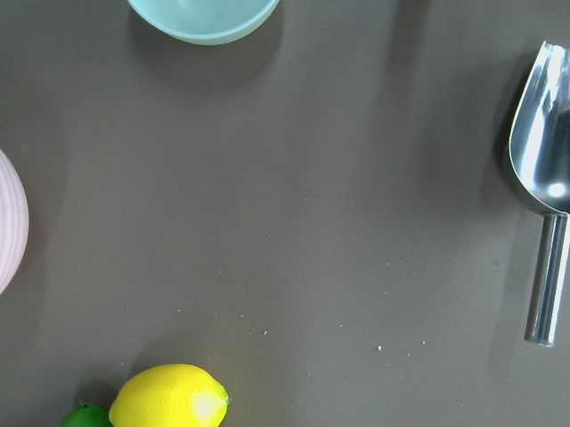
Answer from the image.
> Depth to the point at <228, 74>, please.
about 35.8 centimeters
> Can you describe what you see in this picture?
I see a grey surface with a shiny metal scoop on the right, a yellow lemon-like object beside a green one at the bottom left, part of a pale green bowl-like item at the top, and the edge of a pale pink item on the left.
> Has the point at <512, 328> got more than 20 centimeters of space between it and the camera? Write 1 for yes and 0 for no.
1
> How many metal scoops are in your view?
There is one metal scoop.
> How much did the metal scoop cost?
I can't tell the scoop's price from a photo.
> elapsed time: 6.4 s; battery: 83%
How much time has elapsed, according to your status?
The elapsed time is 6.4 s.
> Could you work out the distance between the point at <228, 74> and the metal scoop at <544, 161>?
about 27.0 centimeters
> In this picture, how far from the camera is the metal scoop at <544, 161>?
about 32.7 centimeters
